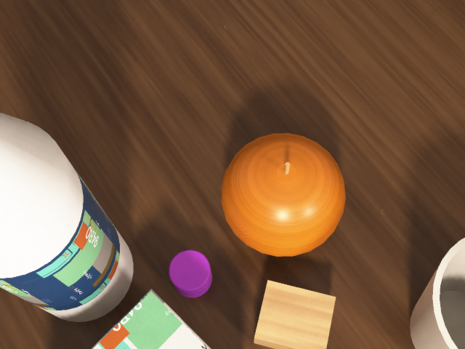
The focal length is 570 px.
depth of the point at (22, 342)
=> The depth is 329 mm.
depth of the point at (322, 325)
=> The depth is 304 mm.
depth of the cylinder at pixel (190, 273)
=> The depth is 320 mm.
